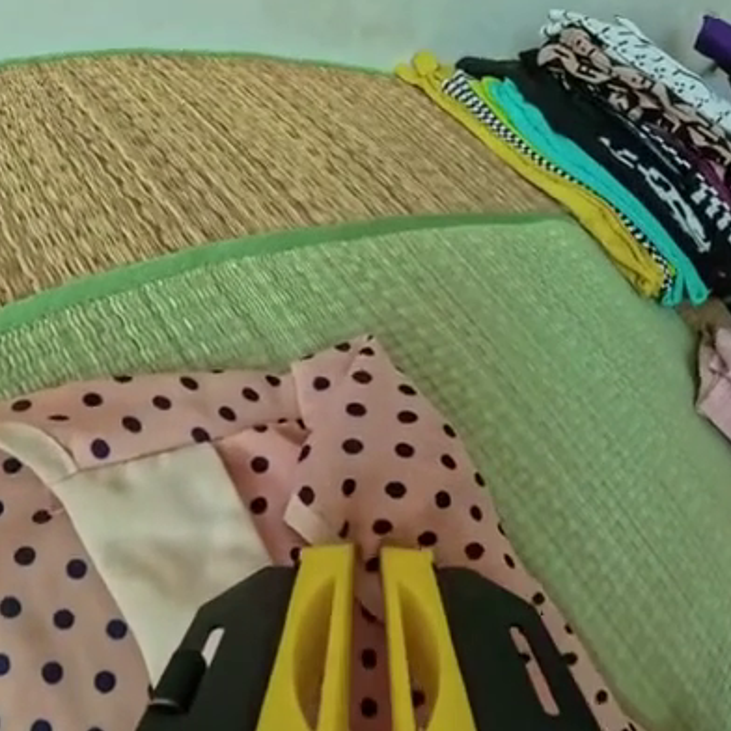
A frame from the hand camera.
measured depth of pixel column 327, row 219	34 centimetres
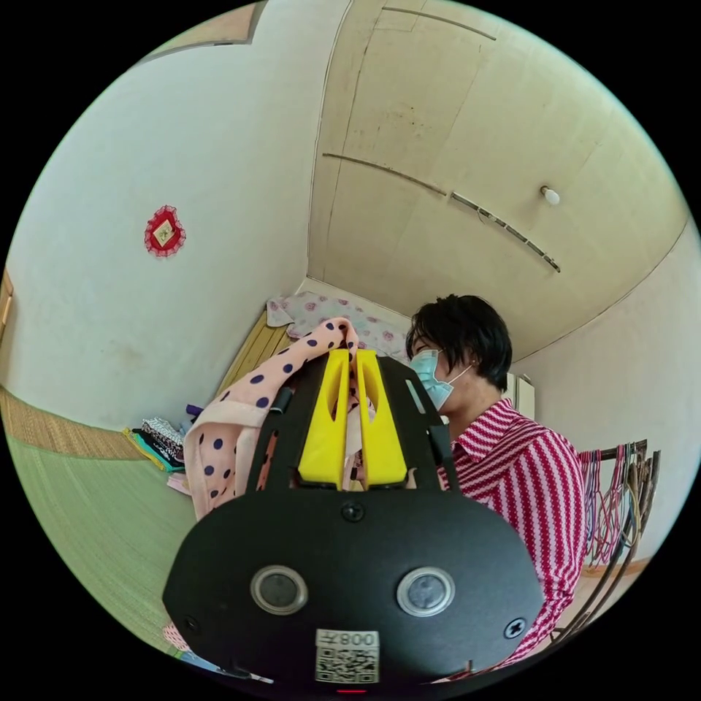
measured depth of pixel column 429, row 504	5 centimetres
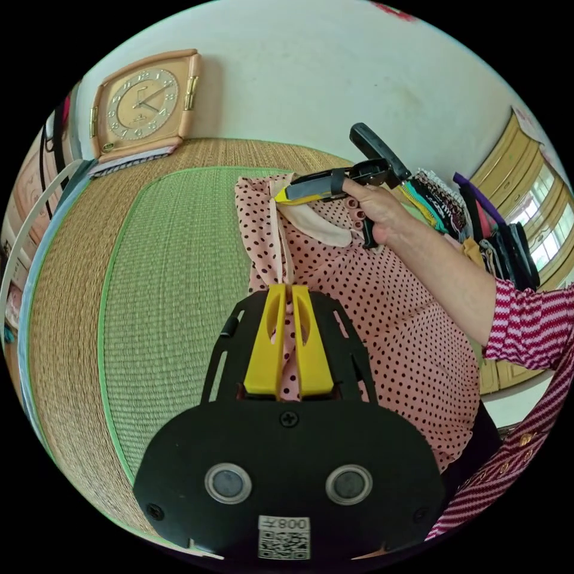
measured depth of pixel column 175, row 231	22 centimetres
